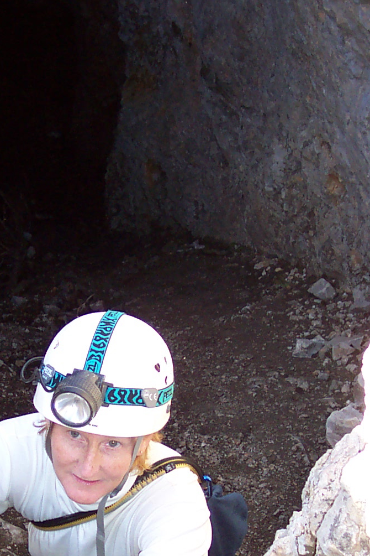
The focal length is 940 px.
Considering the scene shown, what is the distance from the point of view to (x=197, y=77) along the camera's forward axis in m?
7.33

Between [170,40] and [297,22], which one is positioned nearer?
[297,22]

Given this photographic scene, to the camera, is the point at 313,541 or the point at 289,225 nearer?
the point at 313,541

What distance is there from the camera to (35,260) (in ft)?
26.1

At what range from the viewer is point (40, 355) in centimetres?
653

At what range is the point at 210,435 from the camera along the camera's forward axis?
224 inches

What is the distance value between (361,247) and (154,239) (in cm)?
224

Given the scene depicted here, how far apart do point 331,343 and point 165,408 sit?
299cm

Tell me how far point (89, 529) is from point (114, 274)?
4.58m

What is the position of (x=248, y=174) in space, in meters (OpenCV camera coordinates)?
(0.45, -0.73, 6.91)

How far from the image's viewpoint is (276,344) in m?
6.15

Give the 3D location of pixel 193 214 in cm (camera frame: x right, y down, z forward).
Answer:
(6, -49, 759)

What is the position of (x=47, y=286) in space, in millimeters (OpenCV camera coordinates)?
(-1099, 68, 7486)

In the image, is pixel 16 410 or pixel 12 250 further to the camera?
pixel 12 250

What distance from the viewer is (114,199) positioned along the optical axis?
852 cm

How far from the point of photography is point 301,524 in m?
2.52

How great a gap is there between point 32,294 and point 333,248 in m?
2.46

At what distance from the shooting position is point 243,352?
620cm

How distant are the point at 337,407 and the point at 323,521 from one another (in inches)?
129

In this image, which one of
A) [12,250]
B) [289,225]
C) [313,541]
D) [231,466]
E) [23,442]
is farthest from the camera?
[12,250]

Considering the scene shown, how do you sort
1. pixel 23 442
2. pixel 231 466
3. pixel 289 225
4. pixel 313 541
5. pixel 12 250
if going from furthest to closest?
pixel 12 250 → pixel 289 225 → pixel 231 466 → pixel 23 442 → pixel 313 541

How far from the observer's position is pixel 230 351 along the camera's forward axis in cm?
624

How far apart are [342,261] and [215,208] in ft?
4.61
